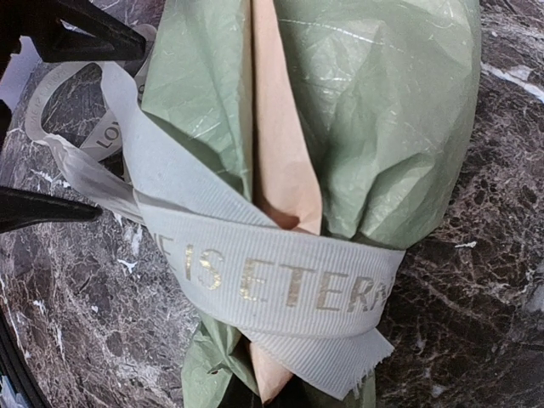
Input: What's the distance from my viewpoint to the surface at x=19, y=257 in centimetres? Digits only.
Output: 23.0
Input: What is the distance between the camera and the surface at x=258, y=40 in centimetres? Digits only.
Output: 6.1
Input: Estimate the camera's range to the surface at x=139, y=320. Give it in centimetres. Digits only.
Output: 14.0
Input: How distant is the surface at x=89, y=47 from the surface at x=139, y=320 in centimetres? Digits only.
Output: 15.2
